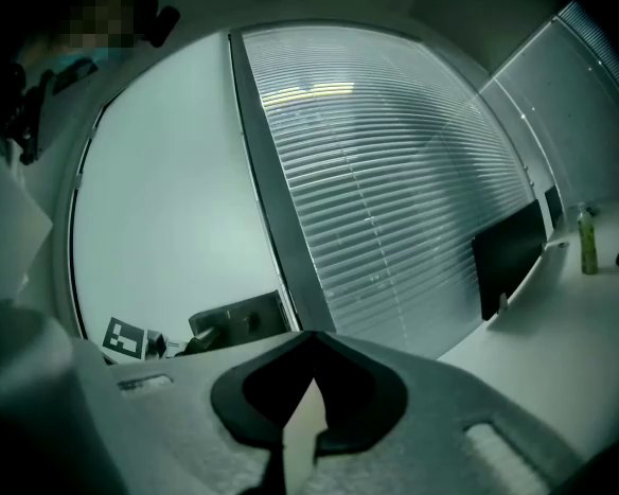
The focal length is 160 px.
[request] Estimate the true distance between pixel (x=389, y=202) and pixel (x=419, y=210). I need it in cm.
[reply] Around 8.0 cm, point to point.
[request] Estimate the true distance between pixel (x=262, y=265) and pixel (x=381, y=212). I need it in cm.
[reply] Around 26.6 cm, point to point.
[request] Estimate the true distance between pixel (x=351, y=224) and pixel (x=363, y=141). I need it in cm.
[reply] Around 21.1 cm, point to point.
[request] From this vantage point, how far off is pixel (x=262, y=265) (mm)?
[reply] Its depth is about 308 mm.
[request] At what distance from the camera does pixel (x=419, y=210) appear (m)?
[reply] I'd say 0.319 m.
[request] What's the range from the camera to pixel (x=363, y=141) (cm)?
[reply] Estimated at 32.7 cm.
